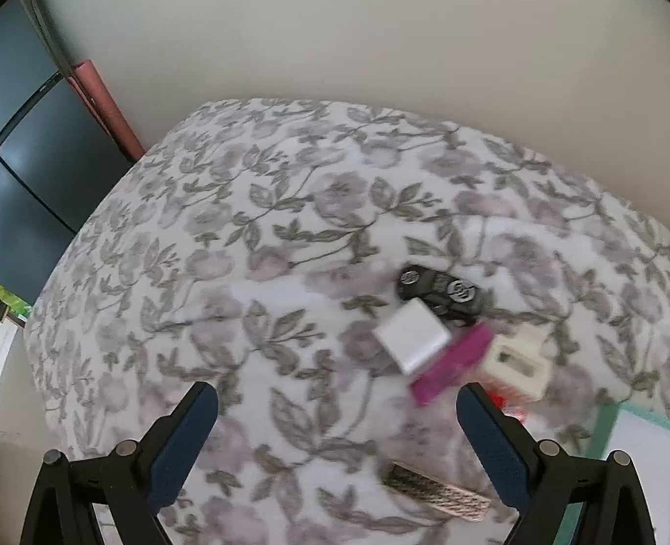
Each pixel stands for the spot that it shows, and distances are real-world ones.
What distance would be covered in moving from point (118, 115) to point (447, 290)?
1.58 meters

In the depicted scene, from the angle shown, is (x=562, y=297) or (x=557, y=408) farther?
(x=562, y=297)

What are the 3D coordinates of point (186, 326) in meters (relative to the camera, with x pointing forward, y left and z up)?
(0.276, 0.152, -0.053)

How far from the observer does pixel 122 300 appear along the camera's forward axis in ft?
1.05

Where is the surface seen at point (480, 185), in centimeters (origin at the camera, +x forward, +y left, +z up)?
(29.5, -15.9, 9.9)

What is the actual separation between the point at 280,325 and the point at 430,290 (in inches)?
5.09

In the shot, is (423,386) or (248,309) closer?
(423,386)

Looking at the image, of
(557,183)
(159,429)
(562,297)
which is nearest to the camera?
(159,429)

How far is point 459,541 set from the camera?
136mm

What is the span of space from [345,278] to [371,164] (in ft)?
0.55

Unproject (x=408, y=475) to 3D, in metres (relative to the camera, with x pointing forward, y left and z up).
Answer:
(0.162, -0.050, -0.134)

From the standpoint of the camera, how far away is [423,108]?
1.290 ft

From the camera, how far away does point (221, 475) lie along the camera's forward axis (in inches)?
7.63

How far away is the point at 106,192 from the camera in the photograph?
104.9cm

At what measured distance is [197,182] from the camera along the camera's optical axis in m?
0.41

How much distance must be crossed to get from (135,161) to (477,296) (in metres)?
1.59

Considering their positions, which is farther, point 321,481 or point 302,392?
point 302,392

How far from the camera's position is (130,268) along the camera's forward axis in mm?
348

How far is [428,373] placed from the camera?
7.97 inches

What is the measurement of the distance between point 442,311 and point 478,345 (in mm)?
40

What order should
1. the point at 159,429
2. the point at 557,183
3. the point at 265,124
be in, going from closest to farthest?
the point at 159,429, the point at 557,183, the point at 265,124

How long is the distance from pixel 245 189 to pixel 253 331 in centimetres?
20.0

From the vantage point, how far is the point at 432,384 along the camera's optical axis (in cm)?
19.7
